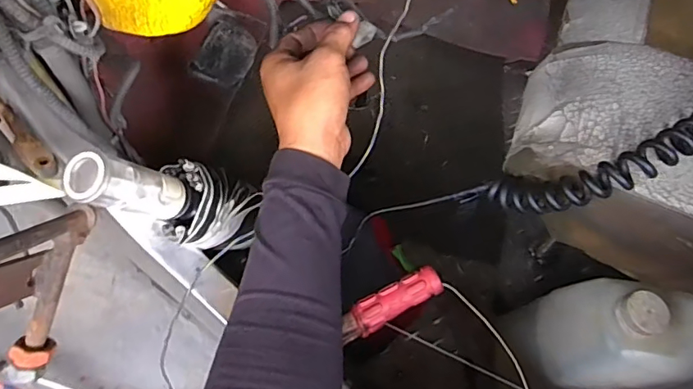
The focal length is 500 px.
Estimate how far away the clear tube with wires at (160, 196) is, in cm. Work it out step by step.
Edges: (67, 161), (253, 236)
Actual size ~ 14.5 cm
Size in pixels = sqrt((253 - 67)**2 + (236 - 161)**2) = 201 px
Distance from the camera = focal length * actual size / size in pixels = 500 * 14.5 / 201 = 36.1 cm
